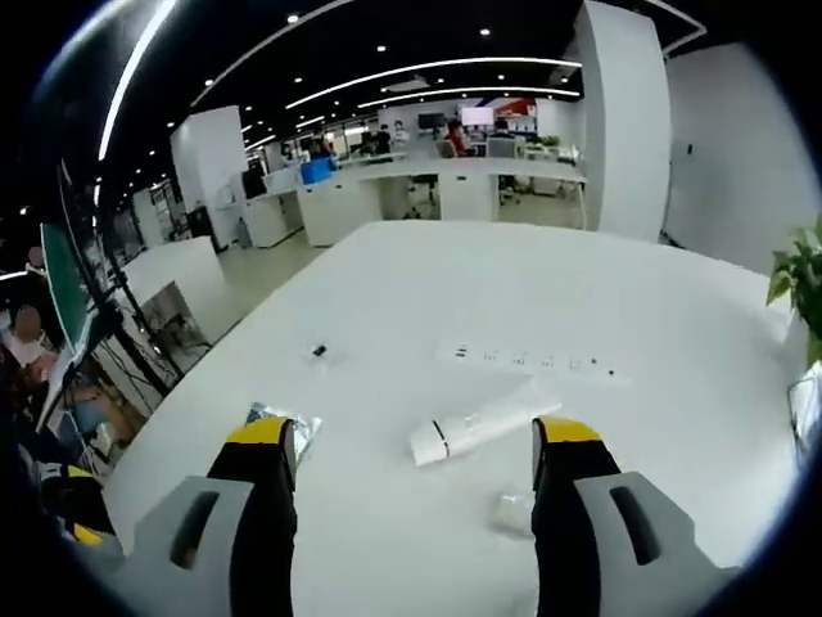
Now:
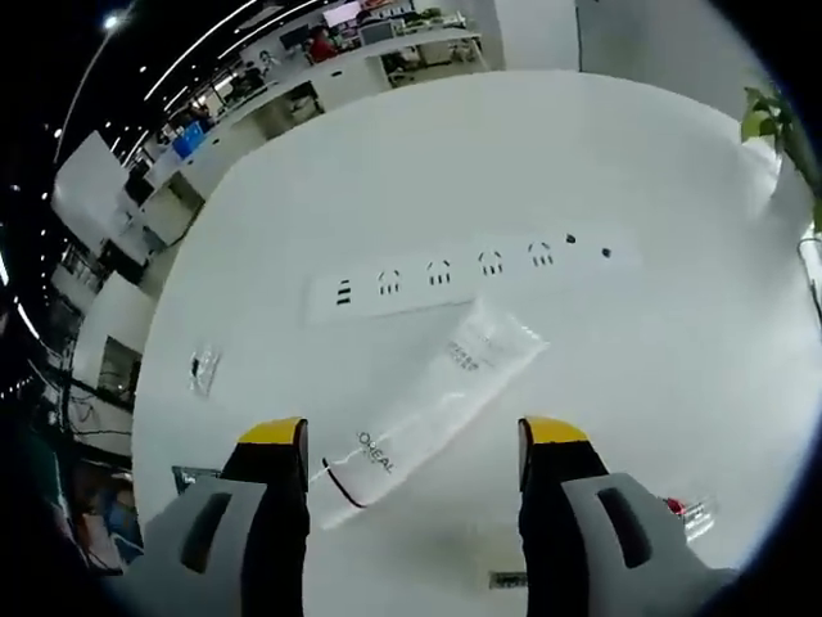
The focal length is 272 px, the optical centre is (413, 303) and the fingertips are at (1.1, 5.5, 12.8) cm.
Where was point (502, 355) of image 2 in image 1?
[540, 404]
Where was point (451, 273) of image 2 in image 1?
[525, 360]
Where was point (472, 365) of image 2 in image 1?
[523, 404]
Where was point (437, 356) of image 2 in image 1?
[505, 396]
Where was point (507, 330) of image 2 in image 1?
[546, 394]
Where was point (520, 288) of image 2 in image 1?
[558, 377]
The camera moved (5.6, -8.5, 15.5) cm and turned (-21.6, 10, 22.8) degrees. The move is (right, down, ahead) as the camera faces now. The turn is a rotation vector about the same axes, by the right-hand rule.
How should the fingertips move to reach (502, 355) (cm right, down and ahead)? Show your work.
Match in image 1: (540, 404)
Lens distortion: too large to triangulate
Depth by eye ≈ 17.4 cm
Right of the camera ≈ 6.1 cm
Down from the camera ≈ 3.5 cm
Offset = (right, down, depth) - fingertips = (6.1, 3.5, 17.4) - (1.1, 5.5, 12.8) = (5.0, -2.0, 4.6) cm
Between the fingers? no
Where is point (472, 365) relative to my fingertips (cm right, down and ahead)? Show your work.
Match in image 1: (523, 404)
Lens distortion: too large to triangulate
Depth by eye ≈ 17.7 cm
Right of the camera ≈ 4.0 cm
Down from the camera ≈ 4.2 cm
Offset = (right, down, depth) - fingertips = (4.0, 4.2, 17.7) - (1.1, 5.5, 12.8) = (2.9, -1.3, 4.9) cm
Between the fingers? no
